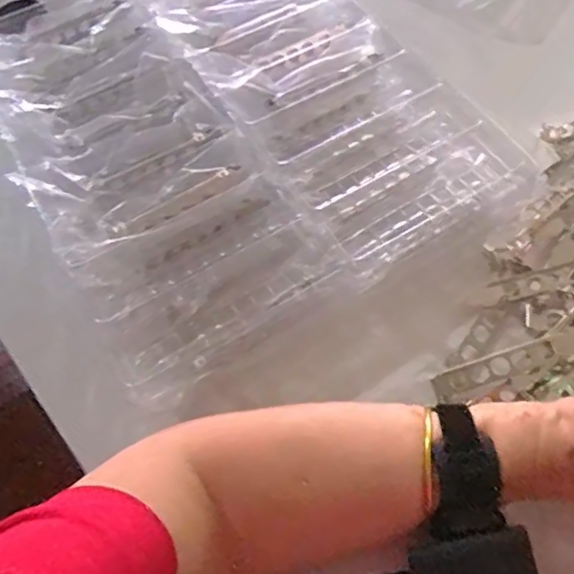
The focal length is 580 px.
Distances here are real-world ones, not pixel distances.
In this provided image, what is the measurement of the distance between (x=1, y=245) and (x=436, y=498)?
434 millimetres

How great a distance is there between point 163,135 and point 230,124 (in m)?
0.057

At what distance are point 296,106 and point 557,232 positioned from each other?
9.76 inches

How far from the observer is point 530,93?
552 millimetres

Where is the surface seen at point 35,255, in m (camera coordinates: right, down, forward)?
(-0.225, -0.030, 0.547)

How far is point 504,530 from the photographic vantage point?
13.41 inches

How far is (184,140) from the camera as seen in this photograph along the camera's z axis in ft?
1.608

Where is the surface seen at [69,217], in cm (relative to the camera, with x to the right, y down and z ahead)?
(-16.6, -5.5, 46.2)

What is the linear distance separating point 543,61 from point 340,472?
487 millimetres

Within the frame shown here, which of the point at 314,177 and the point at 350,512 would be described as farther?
the point at 314,177

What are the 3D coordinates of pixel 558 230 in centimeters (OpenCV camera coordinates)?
(23.1, -4.8, 47.5)

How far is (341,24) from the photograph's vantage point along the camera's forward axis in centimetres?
54.3

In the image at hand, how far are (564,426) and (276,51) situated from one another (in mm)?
401

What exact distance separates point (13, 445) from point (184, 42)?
517mm

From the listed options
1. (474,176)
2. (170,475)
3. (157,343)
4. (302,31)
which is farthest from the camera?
(302,31)

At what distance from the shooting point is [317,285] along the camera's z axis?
43.8 centimetres

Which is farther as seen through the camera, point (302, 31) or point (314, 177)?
point (302, 31)

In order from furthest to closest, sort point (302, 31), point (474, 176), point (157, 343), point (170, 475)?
point (302, 31) → point (474, 176) → point (157, 343) → point (170, 475)

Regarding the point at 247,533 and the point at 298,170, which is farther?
the point at 298,170

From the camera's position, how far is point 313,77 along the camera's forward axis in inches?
19.72

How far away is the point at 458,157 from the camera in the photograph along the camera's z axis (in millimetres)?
469

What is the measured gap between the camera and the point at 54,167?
0.451 meters

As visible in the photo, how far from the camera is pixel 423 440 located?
34.4cm
